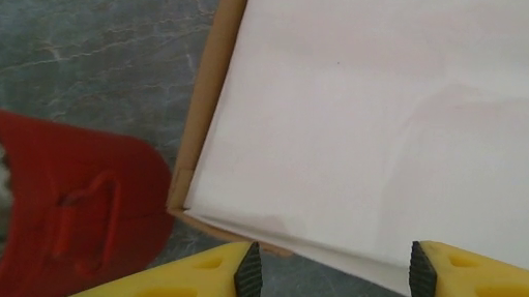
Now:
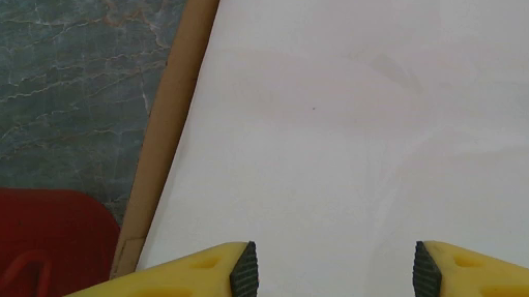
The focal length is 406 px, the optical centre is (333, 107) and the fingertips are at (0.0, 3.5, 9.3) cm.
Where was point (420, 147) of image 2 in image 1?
[430, 97]
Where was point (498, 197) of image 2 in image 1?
[498, 141]
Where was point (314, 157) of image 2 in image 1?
[336, 104]
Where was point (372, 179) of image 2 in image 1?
[387, 124]
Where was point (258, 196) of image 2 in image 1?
[288, 136]
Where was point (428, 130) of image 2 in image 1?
[438, 82]
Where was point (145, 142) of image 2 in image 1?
[195, 89]
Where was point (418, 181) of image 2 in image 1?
[428, 126]
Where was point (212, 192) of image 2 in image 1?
[250, 133]
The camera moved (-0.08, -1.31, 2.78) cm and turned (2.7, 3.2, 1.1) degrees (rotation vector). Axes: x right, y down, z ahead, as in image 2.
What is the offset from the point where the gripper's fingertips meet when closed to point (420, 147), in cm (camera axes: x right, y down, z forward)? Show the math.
In image 1: (430, 97)
Lens distortion: small
With the camera's turn undone = (430, 97) rotated by (-2.7, -3.2, -1.1) degrees = (406, 115)
Parallax in y = 115 - 147 = -32 px
Pixels from centre = 115 - 107 = 8 px
Depth = (focal length × move down - pixels from centre × move ahead) / parallax = (406 × (-1.31) - 8 × 2.78) / (-32) = (-531.86 - 22.24) / (-32) = -554.1 / (-32) = 17.3 cm
Right of the camera = (x - centre x) × depth / focal length = (420 - 333) × 17.3 / 406 = 3.7 cm
Down from the camera = (y - centre y) × depth / focal length = (147 - 107) × 17.3 / 406 = 1.7 cm
From the fingertips = (right, down, depth) - fingertips = (3.7, 1.7, 17.3) - (0.0, 3.5, 9.3) = (3.7, -1.8, 8.0) cm
Would closing now pinch that exact spot? no
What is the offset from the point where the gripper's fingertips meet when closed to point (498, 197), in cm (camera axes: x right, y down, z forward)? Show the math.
In image 1: (498, 141)
Lens distortion: small
With the camera's turn undone = (498, 141) rotated by (-2.7, -3.2, -1.1) degrees = (474, 157)
Parallax in y = 157 - 197 = -40 px
Pixels from centre = 157 - 107 = 50 px
Depth = (focal length × move down - pixels from centre × move ahead) / parallax = (406 × (-1.31) - 50 × 2.78) / (-40) = (-531.86 - 139) / (-40) = -670.86 / (-40) = 16.8 cm
Right of the camera = (x - centre x) × depth / focal length = (498 - 333) × 16.8 / 406 = 6.8 cm
Down from the camera = (y - centre y) × depth / focal length = (197 - 107) × 16.8 / 406 = 3.7 cm
From the fingertips = (right, down, depth) - fingertips = (6.8, 3.7, 16.8) - (0.0, 3.5, 9.3) = (6.8, 0.2, 7.5) cm
Would closing now pinch that exact spot? no
